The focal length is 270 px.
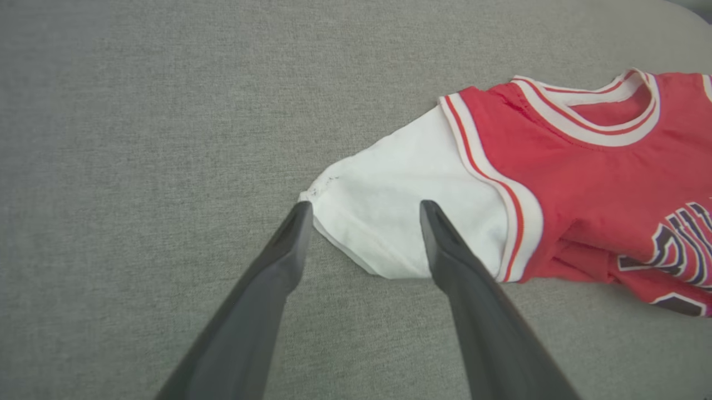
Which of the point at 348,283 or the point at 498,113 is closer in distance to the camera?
the point at 348,283

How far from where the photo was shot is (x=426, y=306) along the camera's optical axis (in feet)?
0.528

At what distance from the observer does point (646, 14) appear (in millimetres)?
337

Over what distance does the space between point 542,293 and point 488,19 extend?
0.235 metres

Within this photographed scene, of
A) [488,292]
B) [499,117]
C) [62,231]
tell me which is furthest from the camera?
[499,117]

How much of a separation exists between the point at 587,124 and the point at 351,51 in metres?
0.195

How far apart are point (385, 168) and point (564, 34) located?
254 millimetres

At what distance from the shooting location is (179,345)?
13.2 cm

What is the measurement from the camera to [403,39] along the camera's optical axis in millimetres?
211

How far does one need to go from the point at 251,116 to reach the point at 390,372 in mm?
171

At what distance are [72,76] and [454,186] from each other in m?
0.246

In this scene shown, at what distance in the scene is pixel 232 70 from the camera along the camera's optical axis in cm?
17.4

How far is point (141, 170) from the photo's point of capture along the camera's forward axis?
0.148 meters

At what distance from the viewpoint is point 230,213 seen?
150 mm

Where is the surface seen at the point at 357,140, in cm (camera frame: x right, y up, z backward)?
(0.2, 3.3, -17.7)

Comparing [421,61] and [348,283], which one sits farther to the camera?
[421,61]

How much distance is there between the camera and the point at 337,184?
0.544 feet

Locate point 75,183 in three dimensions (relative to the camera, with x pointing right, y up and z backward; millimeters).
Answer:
(-151, 4, -140)

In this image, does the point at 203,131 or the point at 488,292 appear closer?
the point at 488,292

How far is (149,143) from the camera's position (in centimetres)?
15.2

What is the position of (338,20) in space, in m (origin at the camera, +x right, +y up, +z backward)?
(-0.013, 0.130, -0.205)

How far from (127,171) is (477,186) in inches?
8.14

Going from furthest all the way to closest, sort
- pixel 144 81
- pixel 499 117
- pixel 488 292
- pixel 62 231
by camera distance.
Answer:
pixel 499 117 > pixel 144 81 > pixel 62 231 > pixel 488 292
